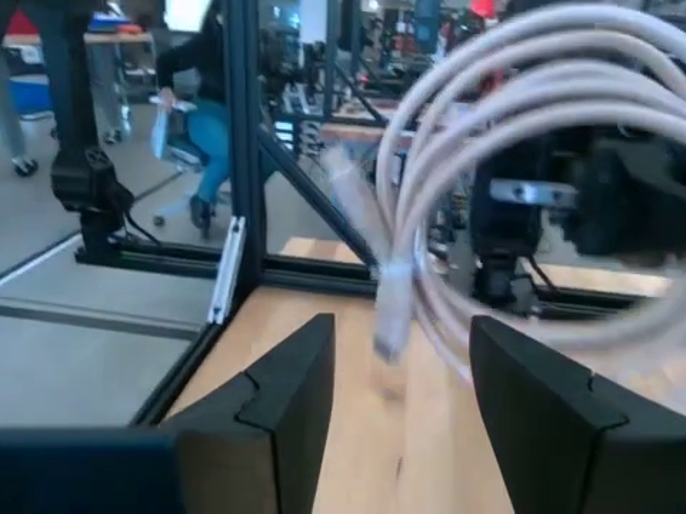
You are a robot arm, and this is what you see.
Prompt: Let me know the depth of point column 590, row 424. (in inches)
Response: 2.4 in.

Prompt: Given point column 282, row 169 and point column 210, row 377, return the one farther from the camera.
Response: Point column 282, row 169.

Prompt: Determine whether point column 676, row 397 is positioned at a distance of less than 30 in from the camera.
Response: Yep.

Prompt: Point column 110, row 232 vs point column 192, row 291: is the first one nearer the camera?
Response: Yep.

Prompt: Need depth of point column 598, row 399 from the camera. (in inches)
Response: 2.6 in.

